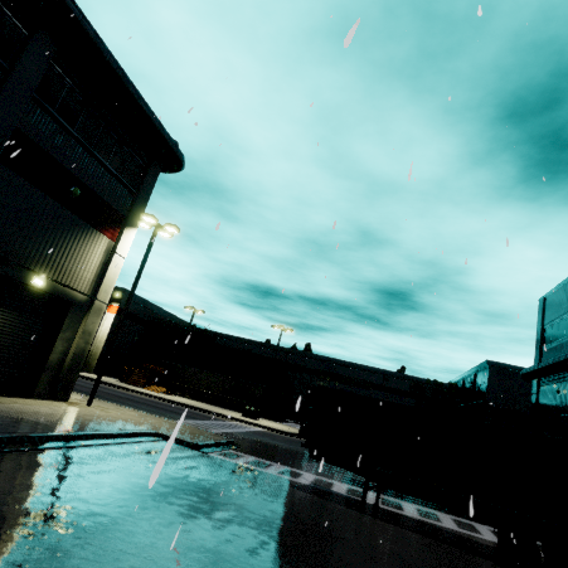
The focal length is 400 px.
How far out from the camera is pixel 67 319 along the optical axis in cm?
1892

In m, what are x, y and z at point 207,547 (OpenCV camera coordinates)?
(-1.37, 4.72, 7.36)

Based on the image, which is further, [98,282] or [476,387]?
[476,387]

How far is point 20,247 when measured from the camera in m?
16.1

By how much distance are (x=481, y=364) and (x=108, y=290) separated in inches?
2337

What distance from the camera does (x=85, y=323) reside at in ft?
64.8

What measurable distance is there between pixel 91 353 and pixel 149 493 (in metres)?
45.3

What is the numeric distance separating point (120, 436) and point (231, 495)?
584cm

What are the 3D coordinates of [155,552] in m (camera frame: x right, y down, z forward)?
(-2.07, 4.33, 6.66)

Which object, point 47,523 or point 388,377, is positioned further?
point 388,377

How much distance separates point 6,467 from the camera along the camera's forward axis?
9.01 m

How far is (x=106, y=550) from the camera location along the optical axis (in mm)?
6310

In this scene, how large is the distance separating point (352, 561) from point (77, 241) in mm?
16686

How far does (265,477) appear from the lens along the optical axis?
14814 mm

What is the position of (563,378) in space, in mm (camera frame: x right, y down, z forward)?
(17993, 6076, 25184)

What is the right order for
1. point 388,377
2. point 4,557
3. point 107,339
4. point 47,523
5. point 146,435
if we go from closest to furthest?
point 4,557, point 47,523, point 146,435, point 107,339, point 388,377

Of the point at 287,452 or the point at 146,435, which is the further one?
the point at 287,452

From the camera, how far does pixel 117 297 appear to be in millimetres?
51603

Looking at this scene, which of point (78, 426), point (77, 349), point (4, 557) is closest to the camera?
point (4, 557)

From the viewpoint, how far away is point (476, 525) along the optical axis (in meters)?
15.8

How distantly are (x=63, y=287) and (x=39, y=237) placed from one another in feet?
8.57

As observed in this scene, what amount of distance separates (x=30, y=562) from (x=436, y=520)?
45.6 ft

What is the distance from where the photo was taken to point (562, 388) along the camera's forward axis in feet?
82.4
